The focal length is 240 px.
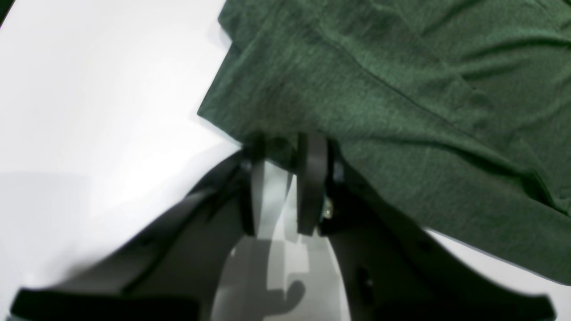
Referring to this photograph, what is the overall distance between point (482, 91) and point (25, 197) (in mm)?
257

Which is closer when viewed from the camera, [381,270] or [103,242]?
[381,270]

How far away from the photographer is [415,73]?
143 millimetres

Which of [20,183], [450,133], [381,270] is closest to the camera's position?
[381,270]

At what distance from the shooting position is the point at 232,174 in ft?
0.290

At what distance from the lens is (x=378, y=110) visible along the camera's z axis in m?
0.136

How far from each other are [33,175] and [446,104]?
0.707ft

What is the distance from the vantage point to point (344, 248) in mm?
86

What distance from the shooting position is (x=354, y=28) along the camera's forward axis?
13.3 centimetres

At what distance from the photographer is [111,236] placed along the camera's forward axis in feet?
0.348

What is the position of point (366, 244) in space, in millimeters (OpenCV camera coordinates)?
(23, 25, 73)

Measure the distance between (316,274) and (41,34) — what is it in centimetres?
16.9

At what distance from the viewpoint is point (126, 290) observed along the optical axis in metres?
0.047

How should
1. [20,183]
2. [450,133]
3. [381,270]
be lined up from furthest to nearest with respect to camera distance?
1. [450,133]
2. [20,183]
3. [381,270]

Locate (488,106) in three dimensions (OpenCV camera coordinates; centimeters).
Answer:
(13.3, -3.8, 16.1)

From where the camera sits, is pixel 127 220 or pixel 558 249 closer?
pixel 127 220

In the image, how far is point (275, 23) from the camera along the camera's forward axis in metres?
0.120

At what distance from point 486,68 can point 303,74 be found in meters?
0.138

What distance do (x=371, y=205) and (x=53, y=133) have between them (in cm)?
13.0

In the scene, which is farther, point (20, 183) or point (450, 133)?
point (450, 133)

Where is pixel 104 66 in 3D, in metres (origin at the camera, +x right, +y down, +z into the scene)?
(-0.082, -0.043, 0.106)

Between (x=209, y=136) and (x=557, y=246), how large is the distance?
0.264 m

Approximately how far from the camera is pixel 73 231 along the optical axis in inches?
4.03
